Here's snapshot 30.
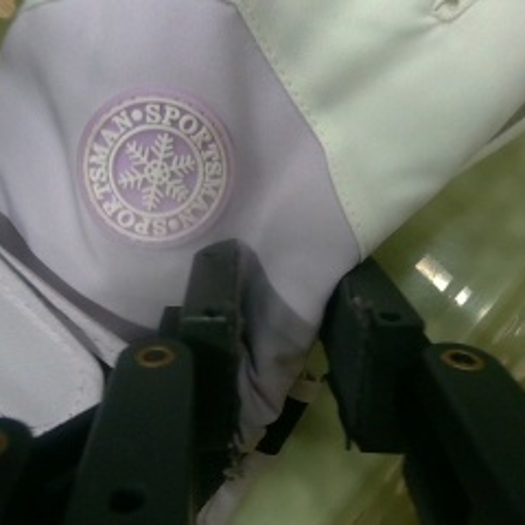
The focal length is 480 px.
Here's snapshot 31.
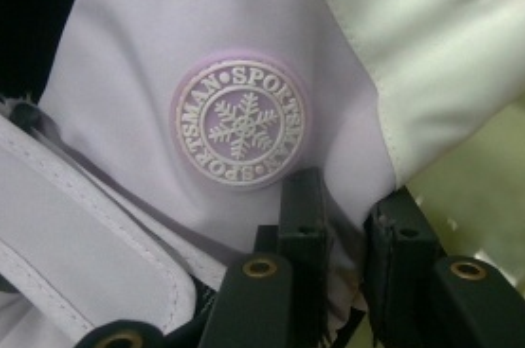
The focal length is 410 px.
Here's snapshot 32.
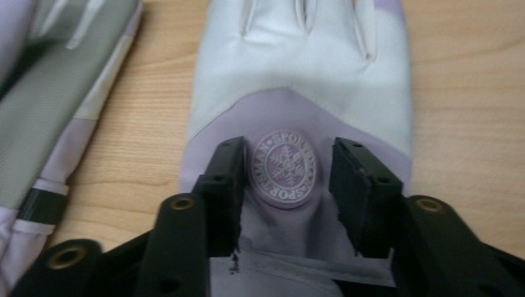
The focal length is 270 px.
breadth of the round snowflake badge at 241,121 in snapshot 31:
0.026 meters
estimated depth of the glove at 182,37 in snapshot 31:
0.081 meters
